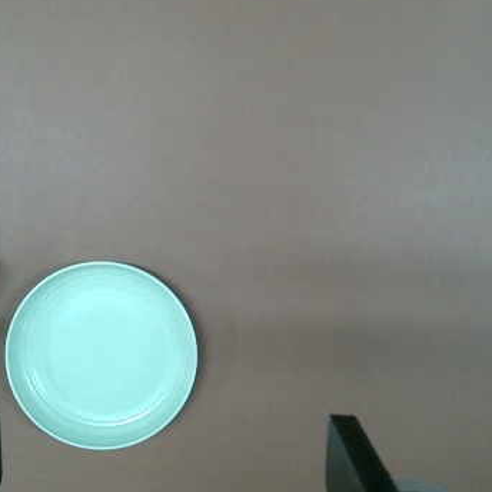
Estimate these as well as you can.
Give your best guess for how wide the plate near column 102, row 336 is. Answer in a sentence.
For the plate near column 102, row 336, the width is 19.7 cm.
